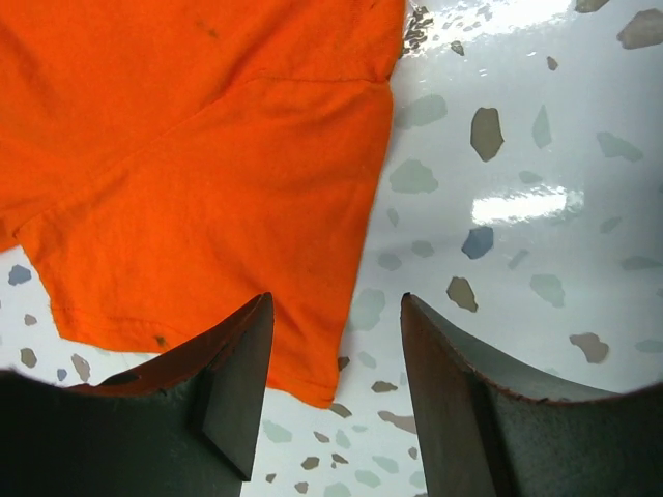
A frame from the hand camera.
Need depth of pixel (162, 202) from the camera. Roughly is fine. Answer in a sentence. The picture puts pixel (162, 202) at a depth of 197 mm.
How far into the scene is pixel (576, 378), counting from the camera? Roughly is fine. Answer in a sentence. Looking through the camera, pixel (576, 378) is about 191 mm away.
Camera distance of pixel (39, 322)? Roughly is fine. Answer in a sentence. In this image, the depth of pixel (39, 322) is roughly 247 mm.
